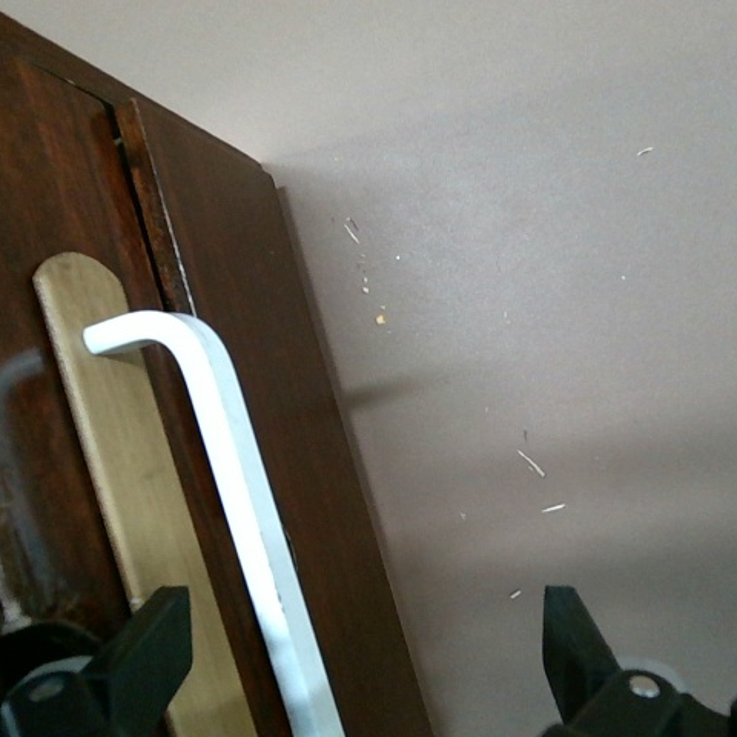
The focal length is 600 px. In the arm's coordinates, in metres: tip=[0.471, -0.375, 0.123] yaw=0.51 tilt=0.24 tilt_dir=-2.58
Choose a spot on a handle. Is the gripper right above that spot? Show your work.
Handle: at (234, 461)
Where the gripper would land: (449, 474)
Error right in the image ≈ -0.024 m
Error up in the image ≈ 0.045 m
Image right, in the arm's axes = (cos(yaw), sin(yaw)) = (cos(0.51), sin(0.51)) = (0.873, 0.488)
Image up, in the arm's axes = (-sin(yaw), cos(yaw)) = (-0.488, 0.873)
Move = error right × image right + error up × image up = -0.024 × (0.873, 0.488) + 0.045 × (-0.488, 0.873) = (-0.043, 0.028) m
Target = tip + move = (0.471, -0.375) + (-0.043, 0.028) = (0.428, -0.347) m
Distance to move = √((-0.043)² + 0.028²) = 0.051 m
Lined up (within 0.02 m)? 0.051 ≥ 0.02, so no
